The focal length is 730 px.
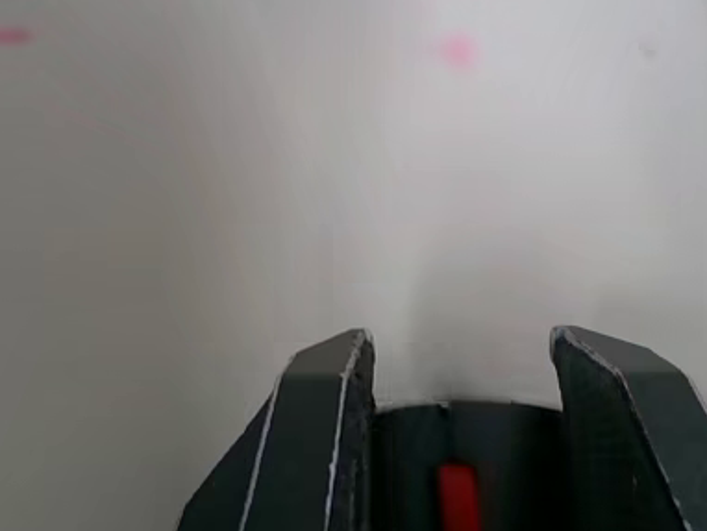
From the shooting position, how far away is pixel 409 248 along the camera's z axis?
0.126 m

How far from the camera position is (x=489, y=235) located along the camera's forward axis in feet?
0.413

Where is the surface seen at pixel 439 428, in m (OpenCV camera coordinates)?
(0.011, 0.021, 0.092)

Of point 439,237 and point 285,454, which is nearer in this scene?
point 285,454

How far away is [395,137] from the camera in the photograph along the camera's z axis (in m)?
0.133

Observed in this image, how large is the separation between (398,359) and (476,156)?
0.039 metres

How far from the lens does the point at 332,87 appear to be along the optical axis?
137 millimetres

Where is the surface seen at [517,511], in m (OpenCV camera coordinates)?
(0.020, 0.030, 0.087)

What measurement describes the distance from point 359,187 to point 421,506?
61 mm

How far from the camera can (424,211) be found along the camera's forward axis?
128mm

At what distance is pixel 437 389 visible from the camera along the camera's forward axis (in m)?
0.118

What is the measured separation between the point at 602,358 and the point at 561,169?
0.184ft

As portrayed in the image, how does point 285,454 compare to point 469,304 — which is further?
point 469,304

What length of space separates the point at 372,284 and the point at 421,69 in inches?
1.67

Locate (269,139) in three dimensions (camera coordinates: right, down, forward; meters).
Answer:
(-0.015, -0.022, 0.134)

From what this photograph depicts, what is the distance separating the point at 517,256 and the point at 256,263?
0.146 feet

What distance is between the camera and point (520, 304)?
122mm

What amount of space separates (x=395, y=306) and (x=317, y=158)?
1.20 inches

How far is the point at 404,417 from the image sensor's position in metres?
0.093

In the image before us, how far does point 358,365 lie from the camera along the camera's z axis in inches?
3.48
